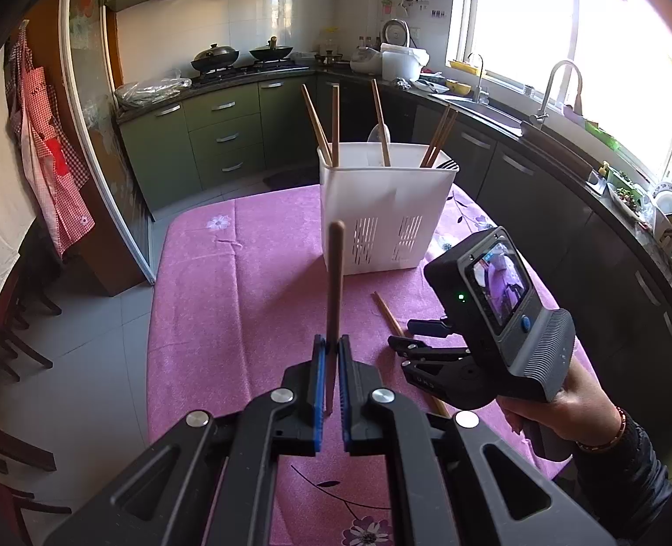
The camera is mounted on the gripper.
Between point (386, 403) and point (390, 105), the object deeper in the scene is point (390, 105).
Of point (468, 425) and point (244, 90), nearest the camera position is point (468, 425).
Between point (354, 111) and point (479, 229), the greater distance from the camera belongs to point (354, 111).
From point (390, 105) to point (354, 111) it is 317 mm.
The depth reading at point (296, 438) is 65 mm.
